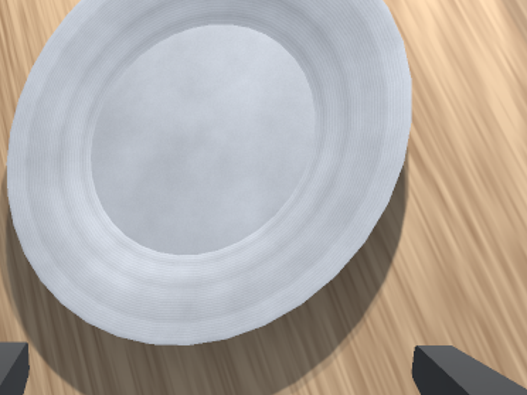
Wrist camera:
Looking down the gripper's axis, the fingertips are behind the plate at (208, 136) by 30.3 centimetres.
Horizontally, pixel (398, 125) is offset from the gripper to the right.
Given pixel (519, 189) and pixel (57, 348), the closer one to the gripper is pixel (519, 189).
